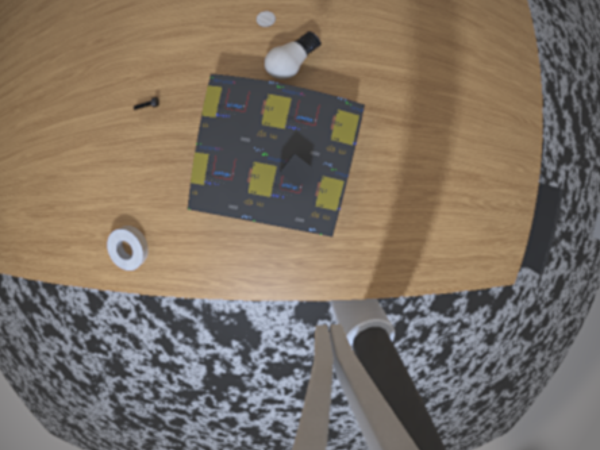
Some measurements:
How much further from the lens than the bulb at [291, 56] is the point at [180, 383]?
1358 mm

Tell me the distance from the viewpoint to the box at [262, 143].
281 mm

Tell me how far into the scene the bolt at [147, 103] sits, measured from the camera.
280 mm

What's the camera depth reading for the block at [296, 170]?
268 mm

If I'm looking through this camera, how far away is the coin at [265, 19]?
270 mm

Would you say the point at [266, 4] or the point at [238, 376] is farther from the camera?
the point at [238, 376]

